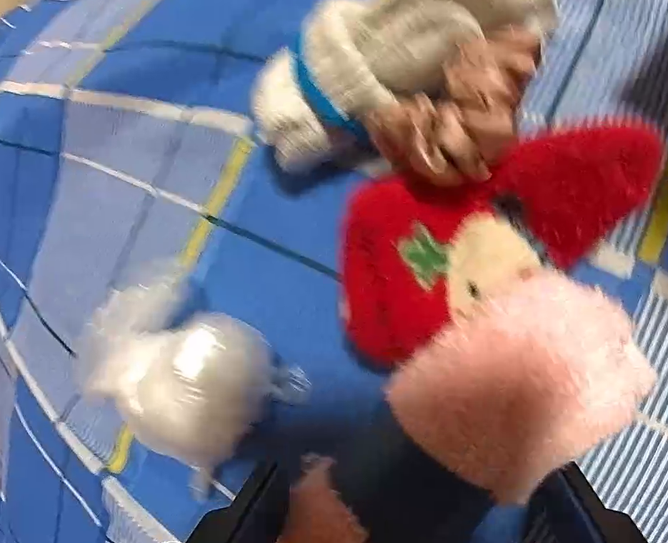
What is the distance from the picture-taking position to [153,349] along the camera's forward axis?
4.99 inches

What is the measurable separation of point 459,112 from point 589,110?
5.4 centimetres

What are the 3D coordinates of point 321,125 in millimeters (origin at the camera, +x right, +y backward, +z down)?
(-5, -136, -47)

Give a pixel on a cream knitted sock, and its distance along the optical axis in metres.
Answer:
(412, 43), 0.116 metres

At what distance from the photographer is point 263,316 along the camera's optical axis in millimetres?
153

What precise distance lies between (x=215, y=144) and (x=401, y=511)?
16.0cm

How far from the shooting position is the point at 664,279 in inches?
3.94

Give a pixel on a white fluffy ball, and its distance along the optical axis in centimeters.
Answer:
(191, 379), 11.8 centimeters

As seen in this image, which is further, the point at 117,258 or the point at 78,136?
the point at 78,136

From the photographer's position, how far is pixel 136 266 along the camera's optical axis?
189 mm

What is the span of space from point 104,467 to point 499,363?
185 millimetres

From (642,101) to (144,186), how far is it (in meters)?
0.210

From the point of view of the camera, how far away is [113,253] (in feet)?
0.654

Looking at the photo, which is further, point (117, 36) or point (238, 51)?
point (117, 36)

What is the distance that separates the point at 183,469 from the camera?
0.507 ft

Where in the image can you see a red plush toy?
[469,236]

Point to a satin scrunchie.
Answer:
[462,128]

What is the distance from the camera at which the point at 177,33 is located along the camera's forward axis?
20.8 cm

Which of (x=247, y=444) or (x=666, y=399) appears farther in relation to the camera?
(x=247, y=444)

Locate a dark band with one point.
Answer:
(411,497)

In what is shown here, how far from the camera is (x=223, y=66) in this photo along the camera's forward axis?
19.3 centimetres

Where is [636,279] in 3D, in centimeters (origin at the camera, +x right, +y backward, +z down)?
(8.4, -10.4, -0.1)
